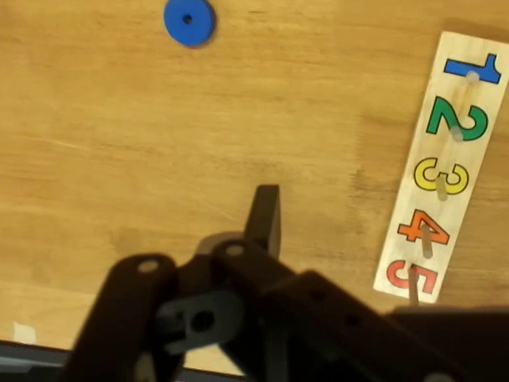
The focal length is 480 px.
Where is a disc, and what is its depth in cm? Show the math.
Location: (189, 27)
Endpoints: (166, 3), (212, 34)
Apparent span = √((212 - 166)² + (34 - 3)²) = 55 px
True span ≈ 4.1 cm
Distance = focal length × true span / apparent span = 480 × 4.1 / 55 = 35.8 cm
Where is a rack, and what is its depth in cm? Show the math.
Location: (447, 151)
Endpoints: (406, 297), (480, 37)
Apparent span = √((480 - 406)² + (297 - 37)²) = 270 px
True span ≈ 22.0 cm
Distance = focal length × true span / apparent span = 480 × 22.0 / 270 = 39.1 cm
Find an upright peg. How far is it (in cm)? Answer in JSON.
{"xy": [427, 242], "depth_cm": 38.8}
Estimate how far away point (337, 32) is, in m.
0.352
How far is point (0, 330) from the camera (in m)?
0.491
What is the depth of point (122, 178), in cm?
41.4
